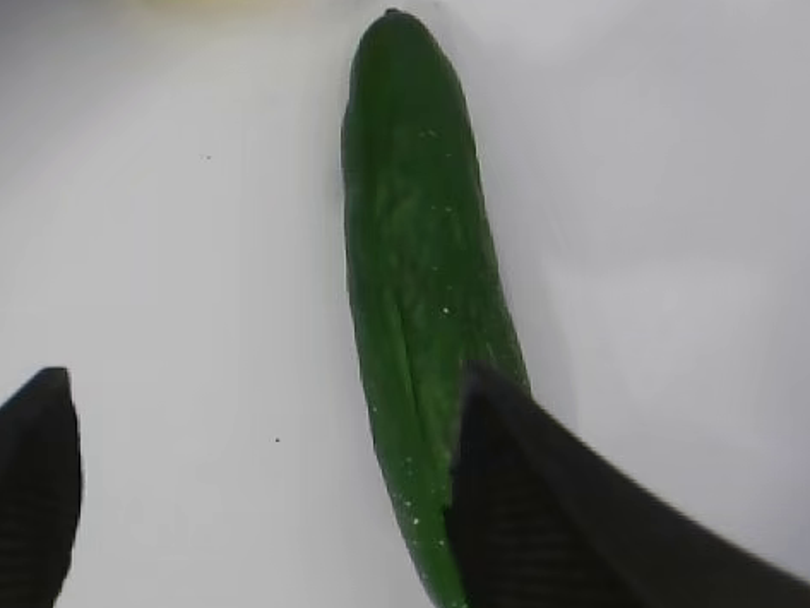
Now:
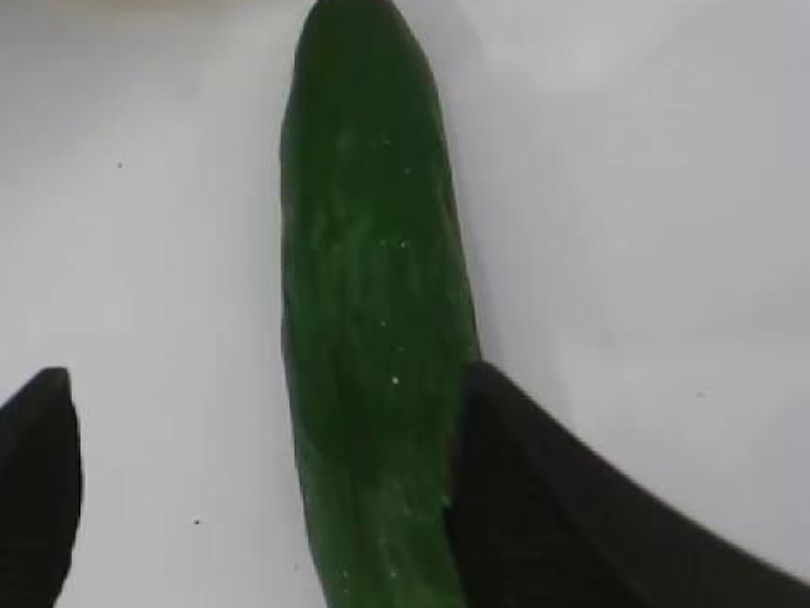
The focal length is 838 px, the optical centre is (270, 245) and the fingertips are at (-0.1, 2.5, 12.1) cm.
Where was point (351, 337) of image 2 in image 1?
[409, 281]
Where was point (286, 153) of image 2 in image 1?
[351, 143]
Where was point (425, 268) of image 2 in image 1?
[465, 227]
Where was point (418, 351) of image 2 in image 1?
[463, 289]
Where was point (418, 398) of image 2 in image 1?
[464, 322]
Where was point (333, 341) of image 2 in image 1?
[395, 285]
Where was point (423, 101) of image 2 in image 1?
[455, 102]
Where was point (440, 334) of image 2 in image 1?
[477, 276]
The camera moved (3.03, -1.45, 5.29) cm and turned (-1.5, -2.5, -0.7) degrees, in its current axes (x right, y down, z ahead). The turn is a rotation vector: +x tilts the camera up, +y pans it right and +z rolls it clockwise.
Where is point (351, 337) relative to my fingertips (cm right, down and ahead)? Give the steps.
Same point in image 1: (409, 281)
Lens distortion: small
With the camera's turn undone = (409, 281) rotated by (1.5, 2.5, 0.7) degrees = (446, 261)
Parallax in x = 446 - 351 = 95 px
Pixels from centre = 446 - 270 = 176 px
Depth = (focal length * move right - pixels from centre * move ahead) / parallax = (838 * 3.03 - 176 * 5.29) / 95 = (2539.14 - 931.04) / 95 = 1608.1 / 95 = 16.9 cm
Right of the camera = (x - centre x) * depth / focal length = (351 - 270) * 16.9 / 838 = 1.6 cm
Down from the camera = (y - centre y) * depth / focal length = (337 - 245) * 16.9 / 838 = 1.9 cm
Offset = (right, down, depth) - fingertips = (1.6, 1.9, 16.9) - (-0.1, 2.5, 12.1) = (1.7, -0.6, 4.8) cm
Is that point where the fingertips would close? no
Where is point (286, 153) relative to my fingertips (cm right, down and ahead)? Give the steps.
Same point in image 1: (351, 143)
Lens distortion: small
With the camera's turn undone = (351, 143) rotated by (1.5, 2.5, 0.7) degrees = (390, 121)
Parallax in x = 390 - 286 = 104 px
Pixels from centre = 390 - 270 = 120 px
Depth = (focal length * move right - pixels from centre * move ahead) / parallax = (838 * 3.03 - 120 * 5.29) / 104 = (2539.14 - 634.8) / 104 = 1904.34 / 104 = 18.3 cm
Right of the camera = (x - centre x) * depth / focal length = (286 - 270) * 18.3 / 838 = 0.3 cm
Down from the camera = (y - centre y) * depth / focal length = (153 - 245) * 18.3 / 838 = -2.0 cm
Offset = (right, down, depth) - fingertips = (0.3, -2.0, 18.3) - (-0.1, 2.5, 12.1) = (0.4, -4.5, 6.2) cm
Is that point where the fingertips would close? no
